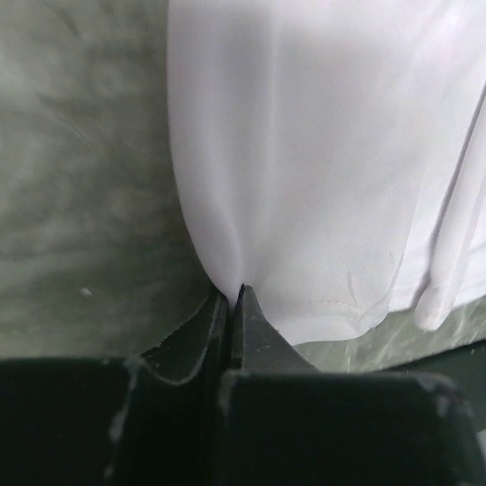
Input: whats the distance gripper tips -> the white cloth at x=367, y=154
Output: Roughly 2.8 in.
